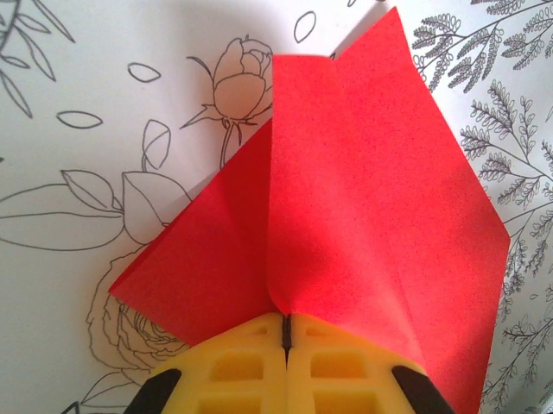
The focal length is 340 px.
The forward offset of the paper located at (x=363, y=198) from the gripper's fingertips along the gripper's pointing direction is 1.8 cm.
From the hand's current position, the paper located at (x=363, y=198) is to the right.
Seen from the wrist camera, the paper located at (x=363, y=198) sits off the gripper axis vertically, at 3.2 cm up.
